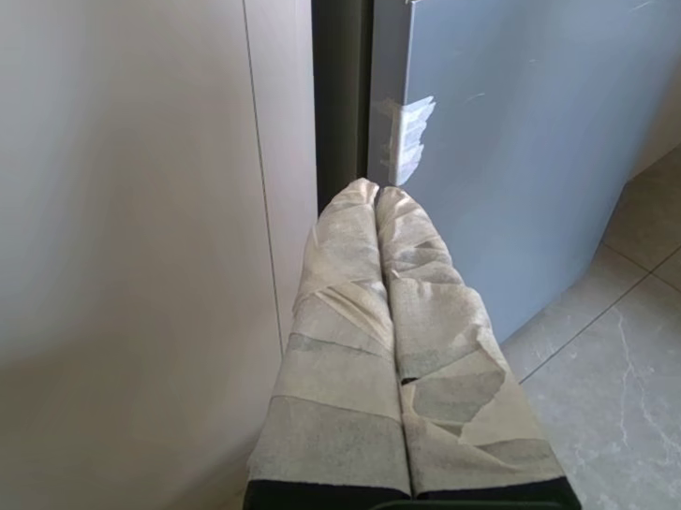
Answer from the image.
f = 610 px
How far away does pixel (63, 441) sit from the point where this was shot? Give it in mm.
About 620 millimetres.
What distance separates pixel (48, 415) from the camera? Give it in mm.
About 583 millimetres.
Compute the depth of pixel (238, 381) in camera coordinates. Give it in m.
About 0.787 metres.
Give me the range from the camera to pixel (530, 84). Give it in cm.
About 68.1 centimetres.
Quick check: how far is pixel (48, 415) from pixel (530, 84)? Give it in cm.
About 59.9 centimetres.
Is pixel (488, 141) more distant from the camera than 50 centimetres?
Yes.
